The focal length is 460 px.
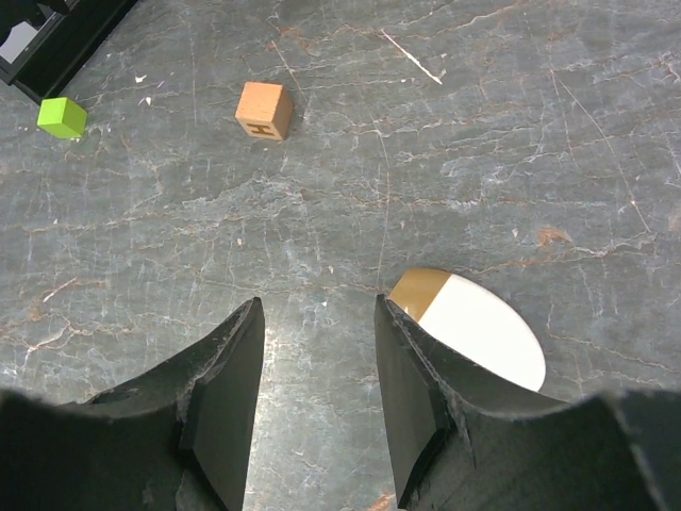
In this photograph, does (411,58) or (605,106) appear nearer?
(605,106)

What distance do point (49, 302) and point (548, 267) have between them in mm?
370

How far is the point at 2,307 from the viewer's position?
0.36 m

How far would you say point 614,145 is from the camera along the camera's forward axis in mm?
304

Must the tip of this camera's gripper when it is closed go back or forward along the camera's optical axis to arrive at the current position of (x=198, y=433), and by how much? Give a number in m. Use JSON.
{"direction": "back", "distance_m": 0.082}

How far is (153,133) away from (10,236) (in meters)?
0.15

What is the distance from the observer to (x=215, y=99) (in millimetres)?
372

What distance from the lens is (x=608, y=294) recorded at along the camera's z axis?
283mm

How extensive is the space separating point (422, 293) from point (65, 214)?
0.30 meters

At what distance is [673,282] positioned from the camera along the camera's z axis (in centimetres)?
27.8

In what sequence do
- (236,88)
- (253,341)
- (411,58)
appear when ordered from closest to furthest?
(253,341), (411,58), (236,88)

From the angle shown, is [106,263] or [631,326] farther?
[106,263]

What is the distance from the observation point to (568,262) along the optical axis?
292mm

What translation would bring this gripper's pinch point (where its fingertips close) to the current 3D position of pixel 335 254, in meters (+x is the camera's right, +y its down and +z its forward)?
(0.004, -0.018, 0.172)

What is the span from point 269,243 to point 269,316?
0.05 metres

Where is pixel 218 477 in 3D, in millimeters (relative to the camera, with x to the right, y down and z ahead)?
(-22, 39, 80)

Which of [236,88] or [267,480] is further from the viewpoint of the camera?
[236,88]

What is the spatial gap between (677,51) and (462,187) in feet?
0.55

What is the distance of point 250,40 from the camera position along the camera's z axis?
0.38 metres

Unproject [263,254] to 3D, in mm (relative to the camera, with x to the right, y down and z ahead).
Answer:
(-56, 0, 331)

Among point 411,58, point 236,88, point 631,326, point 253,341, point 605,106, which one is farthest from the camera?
point 236,88

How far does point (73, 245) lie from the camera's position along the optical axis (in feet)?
1.20

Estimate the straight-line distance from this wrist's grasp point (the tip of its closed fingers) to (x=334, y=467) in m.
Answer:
0.18

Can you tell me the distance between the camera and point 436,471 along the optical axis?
0.220ft

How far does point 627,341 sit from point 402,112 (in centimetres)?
20.8

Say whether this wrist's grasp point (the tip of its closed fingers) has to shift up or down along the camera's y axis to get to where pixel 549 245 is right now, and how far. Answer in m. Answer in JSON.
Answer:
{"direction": "up", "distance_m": 0.024}

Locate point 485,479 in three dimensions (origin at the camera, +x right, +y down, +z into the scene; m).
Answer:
(0.018, 0.027, 0.056)
